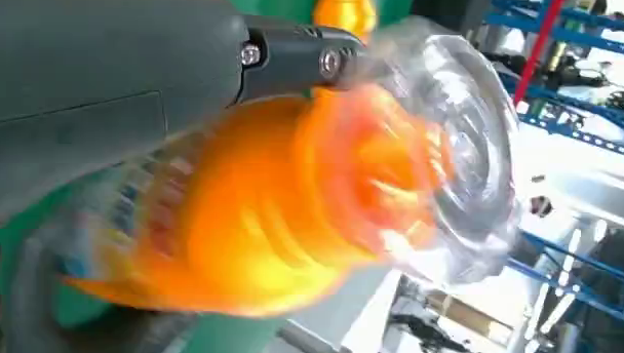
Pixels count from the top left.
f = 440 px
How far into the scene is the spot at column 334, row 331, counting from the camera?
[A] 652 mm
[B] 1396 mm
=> B
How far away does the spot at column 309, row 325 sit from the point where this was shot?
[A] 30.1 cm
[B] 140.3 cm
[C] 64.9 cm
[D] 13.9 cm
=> B
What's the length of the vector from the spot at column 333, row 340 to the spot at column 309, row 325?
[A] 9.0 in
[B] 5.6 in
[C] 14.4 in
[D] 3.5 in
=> D
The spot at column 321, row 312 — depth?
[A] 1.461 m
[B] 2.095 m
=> A
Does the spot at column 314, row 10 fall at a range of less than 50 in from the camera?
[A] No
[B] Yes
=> B
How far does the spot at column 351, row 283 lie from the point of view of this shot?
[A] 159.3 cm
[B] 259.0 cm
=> A
